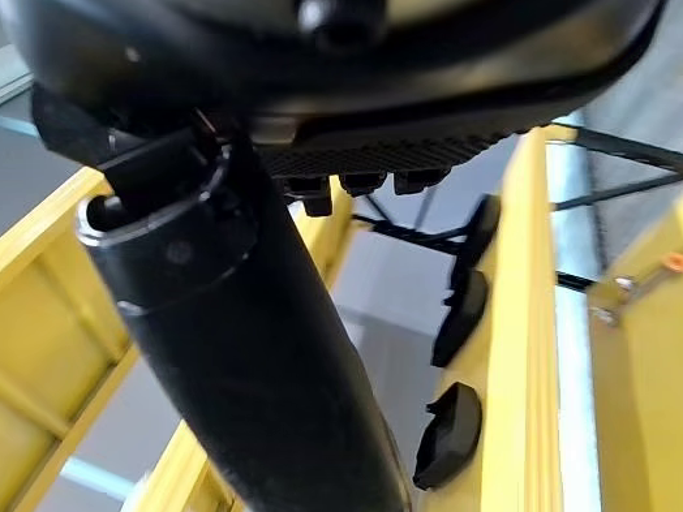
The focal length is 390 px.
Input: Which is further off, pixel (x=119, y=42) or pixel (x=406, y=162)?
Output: Pixel (x=406, y=162)
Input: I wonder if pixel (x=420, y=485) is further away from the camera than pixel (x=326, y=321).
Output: Yes
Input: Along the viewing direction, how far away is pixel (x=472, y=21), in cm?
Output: Around 5.3 centimetres
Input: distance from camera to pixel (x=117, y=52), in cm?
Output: Around 5.1 centimetres
